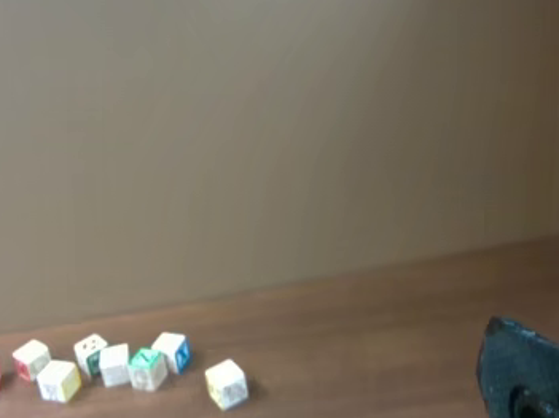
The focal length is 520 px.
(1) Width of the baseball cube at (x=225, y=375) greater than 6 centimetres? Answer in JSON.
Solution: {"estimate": false}
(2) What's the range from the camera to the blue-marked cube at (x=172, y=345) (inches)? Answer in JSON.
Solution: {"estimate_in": 22.5}
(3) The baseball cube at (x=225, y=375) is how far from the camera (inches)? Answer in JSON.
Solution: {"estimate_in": 20.1}
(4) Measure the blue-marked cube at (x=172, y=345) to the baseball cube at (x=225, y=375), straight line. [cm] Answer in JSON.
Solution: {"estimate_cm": 8.5}
